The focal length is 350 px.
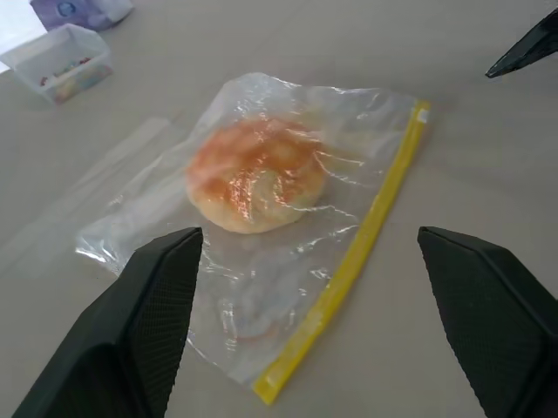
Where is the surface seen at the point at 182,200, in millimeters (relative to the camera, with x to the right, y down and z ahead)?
(-64, -6, 226)

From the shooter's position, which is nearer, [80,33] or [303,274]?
[303,274]

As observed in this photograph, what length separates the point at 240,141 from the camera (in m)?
0.226

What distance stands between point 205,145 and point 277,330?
14.0 centimetres

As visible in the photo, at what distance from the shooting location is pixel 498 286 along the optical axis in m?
0.067

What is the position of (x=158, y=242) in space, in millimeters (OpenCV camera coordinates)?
(-31, 8, 87)

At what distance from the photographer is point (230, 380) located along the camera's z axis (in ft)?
0.517

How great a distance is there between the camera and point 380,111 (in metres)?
0.239

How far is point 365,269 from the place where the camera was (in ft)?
0.587

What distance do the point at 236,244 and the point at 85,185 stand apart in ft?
0.516

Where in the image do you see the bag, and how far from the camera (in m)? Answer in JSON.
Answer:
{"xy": [261, 304], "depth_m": 0.175}

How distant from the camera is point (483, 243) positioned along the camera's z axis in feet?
0.255

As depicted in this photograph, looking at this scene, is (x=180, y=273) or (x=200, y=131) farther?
(x=200, y=131)

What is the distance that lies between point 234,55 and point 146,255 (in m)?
0.331

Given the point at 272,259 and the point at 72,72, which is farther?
the point at 72,72

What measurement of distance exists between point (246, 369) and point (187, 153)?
163mm

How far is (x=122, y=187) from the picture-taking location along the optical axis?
0.256 metres

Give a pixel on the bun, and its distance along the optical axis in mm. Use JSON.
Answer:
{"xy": [255, 173], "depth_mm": 208}

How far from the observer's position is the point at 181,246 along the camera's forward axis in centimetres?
8.2
